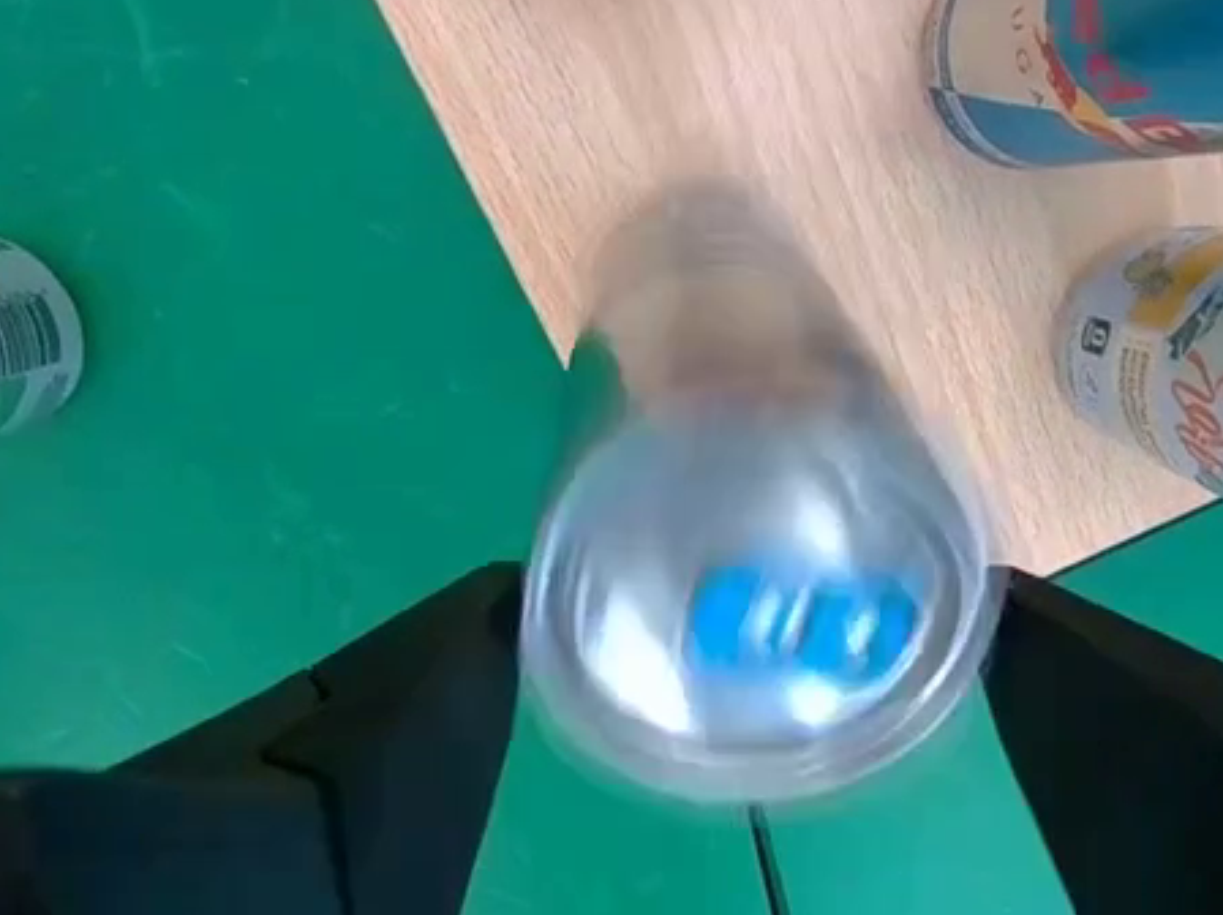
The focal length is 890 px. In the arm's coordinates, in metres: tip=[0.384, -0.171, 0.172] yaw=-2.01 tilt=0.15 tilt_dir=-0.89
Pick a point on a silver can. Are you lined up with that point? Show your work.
Silver can: at (761, 597)
Where the gripper would land: (751, 600)
Error right in the picture ≈ -0.002 m
Error up in the picture ≈ 0.010 m
Picture right, in the arm's axes = (cos(yaw), sin(yaw)) = (cos(-2.01), sin(-2.01)) = (-0.425, -0.905)
Picture up, in the arm's axes = (-sin(yaw), cos(yaw)) = (0.905, -0.425)
Move = error right · picture right + error up · picture up = -0.002 · (-0.425, -0.905) + 0.010 · (0.905, -0.425) = (0.010, -0.002) m
New position = tip + move = (0.384, -0.171) + (0.010, -0.002) = (0.394, -0.173) m
Length of the move = √(0.010² + (-0.002)²) = 0.010 m
Lined up (within 0.02 m)? 0.010 < 0.02, so yes
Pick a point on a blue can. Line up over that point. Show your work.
Blue can: at (1107, 55)
Where the gripper would land: (751, 600)
Error right in the picture ≈ 0.064 m
Error up in the picture ≈ 0.073 m
Picture right, in the arm's axes = (cos(yaw), sin(yaw)) = (cos(-2.01), sin(-2.01)) = (-0.425, -0.905)
Picture up, in the arm's axes = (-sin(yaw), cos(yaw)) = (0.905, -0.425)
Move = error right · picture right + error up · picture up = 0.064 · (-0.425, -0.905) + 0.073 · (0.905, -0.425) = (0.039, -0.089) m
New position = tip + move = (0.384, -0.171) + (0.039, -0.089) = (0.423, -0.260) m
Length of the move = √(0.039² + (-0.089)²) = 0.097 m
Lined up before moving (within 0.02 m)? 0.097 ≥ 0.02, so no
